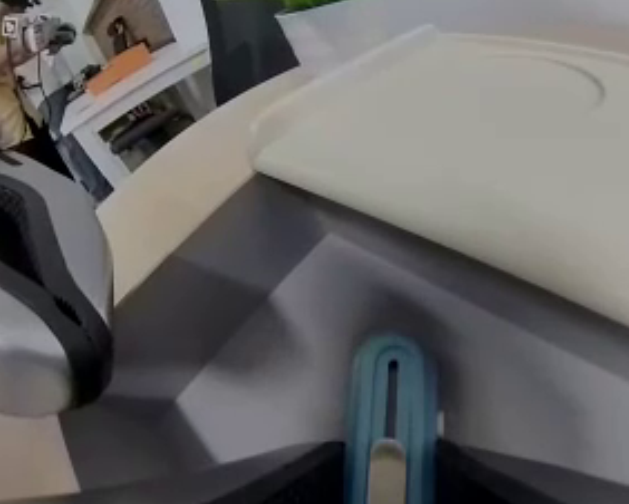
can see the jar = no
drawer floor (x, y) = <569, 384>
